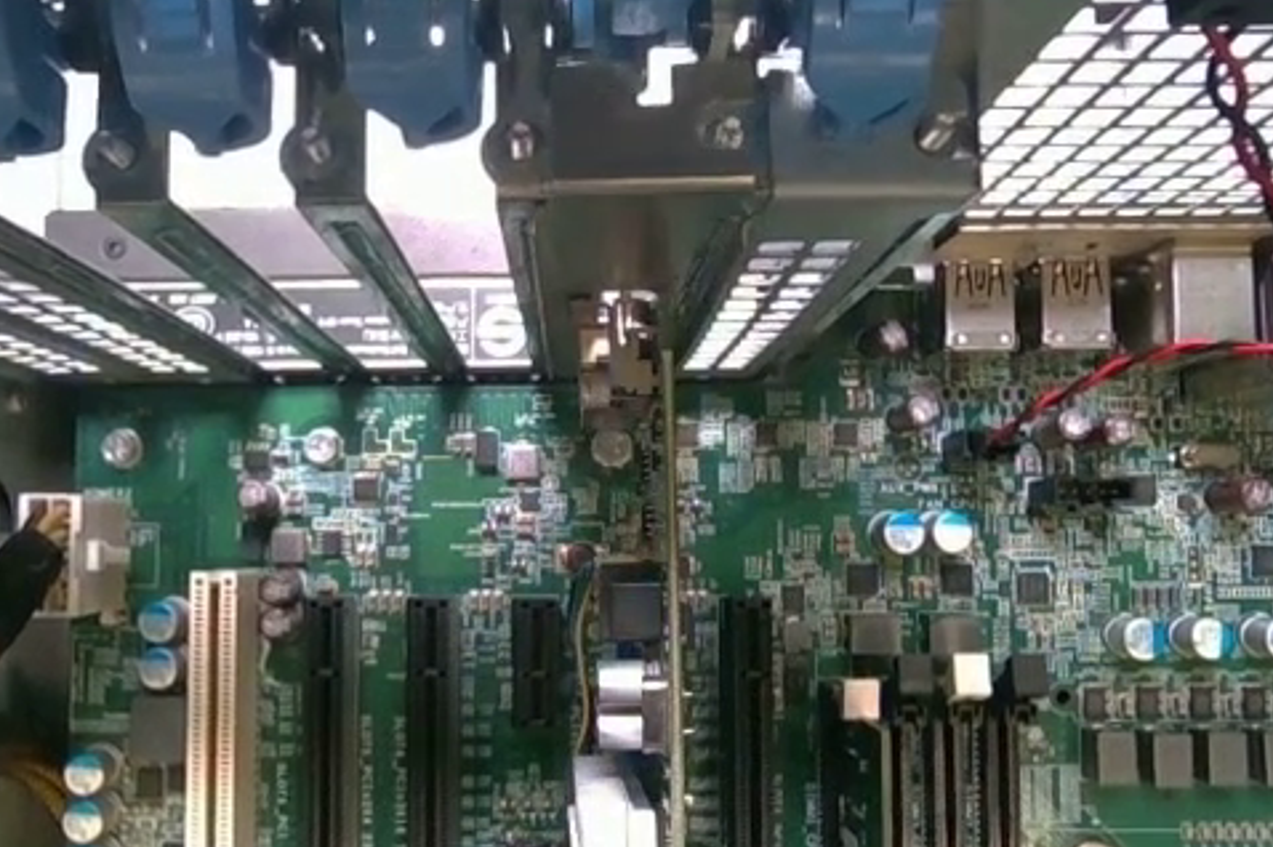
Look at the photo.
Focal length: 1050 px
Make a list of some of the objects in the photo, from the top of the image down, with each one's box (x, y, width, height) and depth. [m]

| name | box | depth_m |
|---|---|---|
| cylindrical capacitor | [868, 509, 59, 48] | 0.201 |
| cylindrical capacitor | [136, 597, 53, 48] | 0.206 |
| cylindrical capacitor | [1169, 613, 56, 50] | 0.197 |
| cylindrical capacitor | [1103, 615, 53, 48] | 0.199 |
| cylindrical capacitor | [136, 647, 48, 46] | 0.206 |
| cylindrical capacitor | [61, 743, 64, 53] | 0.204 |
| cylindrical capacitor | [61, 791, 62, 53] | 0.203 |

